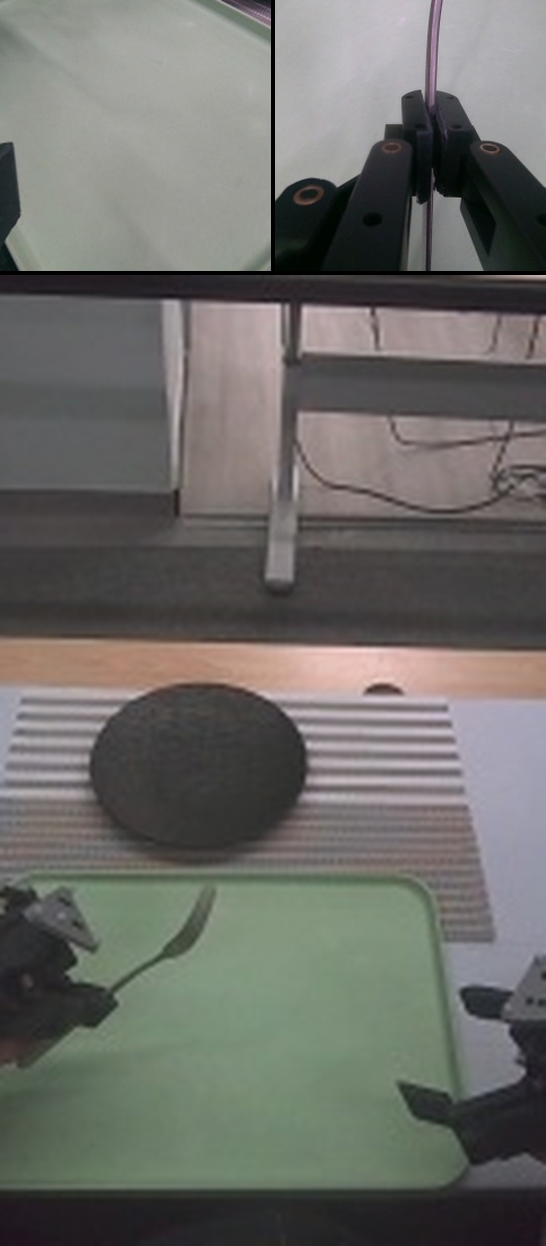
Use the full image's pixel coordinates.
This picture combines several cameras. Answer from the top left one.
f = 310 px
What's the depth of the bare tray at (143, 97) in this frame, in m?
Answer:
0.258 meters.
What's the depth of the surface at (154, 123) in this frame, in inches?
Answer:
9.5 inches.
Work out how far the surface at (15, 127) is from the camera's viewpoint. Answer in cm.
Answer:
25.1 centimeters.
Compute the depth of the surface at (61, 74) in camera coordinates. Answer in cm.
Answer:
28.2 centimeters.
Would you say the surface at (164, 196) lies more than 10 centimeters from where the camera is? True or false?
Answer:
True.
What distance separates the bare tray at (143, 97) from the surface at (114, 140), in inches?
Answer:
1.9 inches.
